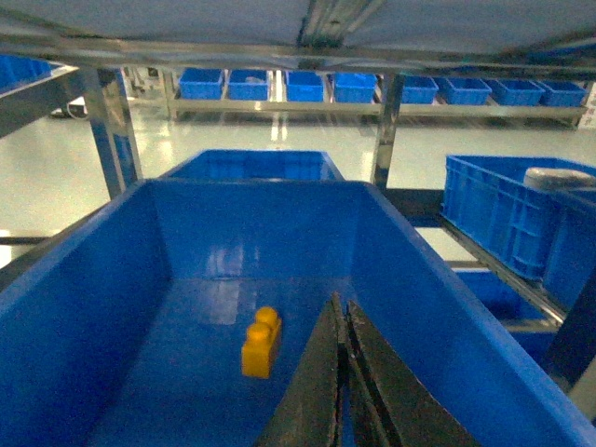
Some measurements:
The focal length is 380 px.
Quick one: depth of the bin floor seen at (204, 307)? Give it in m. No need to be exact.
0.55
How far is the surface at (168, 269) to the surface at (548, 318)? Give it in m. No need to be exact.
0.66
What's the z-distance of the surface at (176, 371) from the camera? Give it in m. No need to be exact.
0.44
